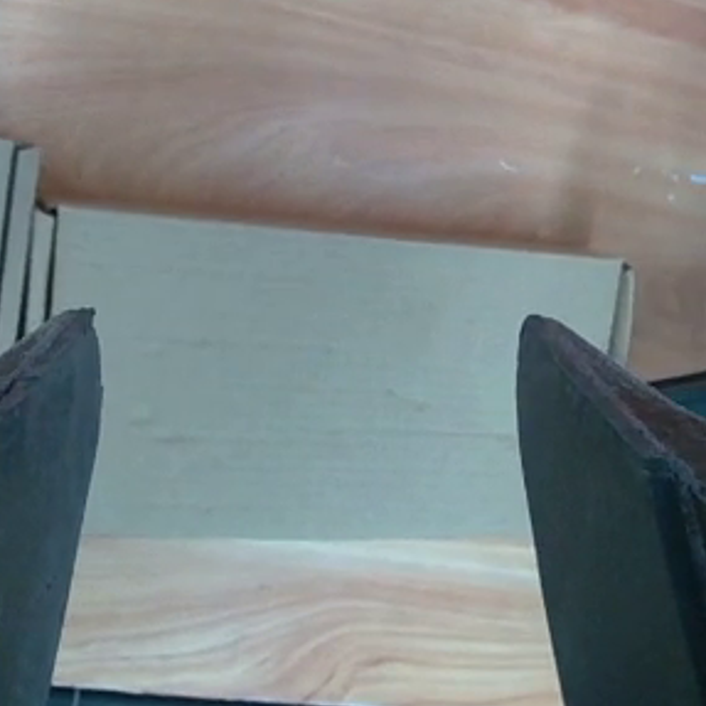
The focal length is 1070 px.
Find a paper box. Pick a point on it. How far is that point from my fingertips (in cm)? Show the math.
Where the fingertips would meet: pixel (306, 334), depth ≈ 14.9 cm
Paper box: pixel (360, 284), depth ≈ 31.1 cm
Forward = object depth − fingertip depth = 31.1 − 14.9 = 16.2 cm
Right of the fingertips ≈ 1.4 cm
Down from the fingertips ≈ 0.4 cm
Distance = √(forward² + right² + down²) = √(16.2² + 1.4² + 0.4²) = 16.3 cm
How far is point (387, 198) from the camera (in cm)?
36.0
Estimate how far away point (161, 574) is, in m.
0.350
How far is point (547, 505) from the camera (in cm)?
12.8
